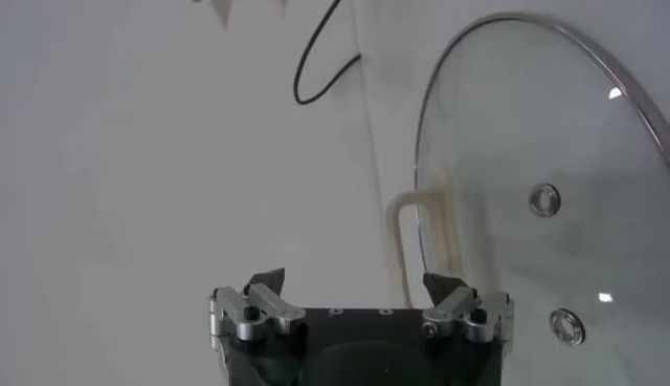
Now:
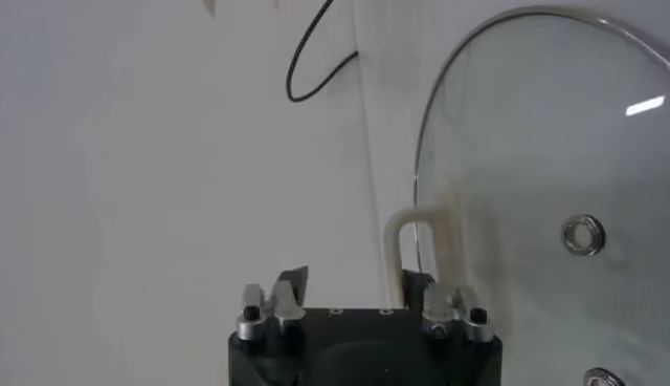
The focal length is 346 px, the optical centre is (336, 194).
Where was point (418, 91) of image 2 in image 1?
[416, 89]
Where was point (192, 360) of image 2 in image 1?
[207, 349]
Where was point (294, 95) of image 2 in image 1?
[301, 98]
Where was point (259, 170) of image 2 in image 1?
[268, 168]
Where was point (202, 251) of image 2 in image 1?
[216, 245]
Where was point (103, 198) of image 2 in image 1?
[122, 196]
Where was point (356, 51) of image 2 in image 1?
[359, 55]
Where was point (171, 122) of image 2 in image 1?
[185, 124]
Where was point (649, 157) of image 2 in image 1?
[597, 132]
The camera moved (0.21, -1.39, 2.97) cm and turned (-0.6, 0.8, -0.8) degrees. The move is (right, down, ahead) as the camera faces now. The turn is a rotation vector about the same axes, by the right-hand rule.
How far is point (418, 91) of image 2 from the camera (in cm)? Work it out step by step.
Match in image 1: (416, 89)
Lens distortion: small
With the camera's turn undone = (416, 89) rotated by (0.6, -0.8, 0.8) degrees = (413, 86)
Parallax in x = 413 - 418 = -5 px, too small to triangulate
Estimated depth ≈ 32.4 cm
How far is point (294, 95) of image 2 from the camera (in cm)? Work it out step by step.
Match in image 1: (301, 98)
Lens distortion: small
With the camera's turn undone = (301, 98) rotated by (0.6, -0.8, 0.8) degrees = (297, 93)
Parallax in x = 297 - 294 = 3 px, too small to triangulate
Estimated depth ≈ 57.9 cm
